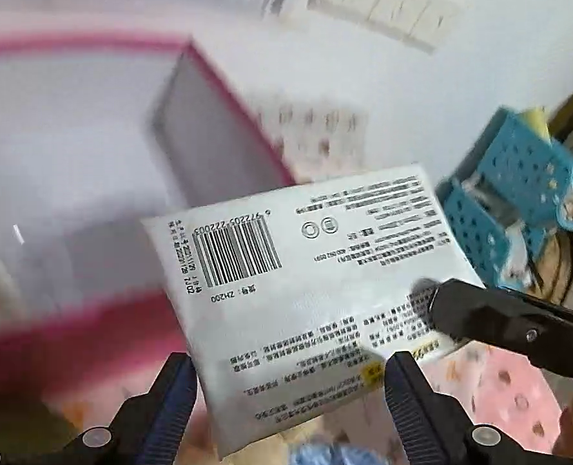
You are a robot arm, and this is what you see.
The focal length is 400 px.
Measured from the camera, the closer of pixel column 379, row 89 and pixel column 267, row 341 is pixel column 267, row 341.
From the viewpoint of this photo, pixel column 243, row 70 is 41 cm away.
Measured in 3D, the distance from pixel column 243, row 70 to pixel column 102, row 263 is 27 cm.
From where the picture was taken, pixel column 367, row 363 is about 12 cm away.
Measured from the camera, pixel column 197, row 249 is 13 cm away.
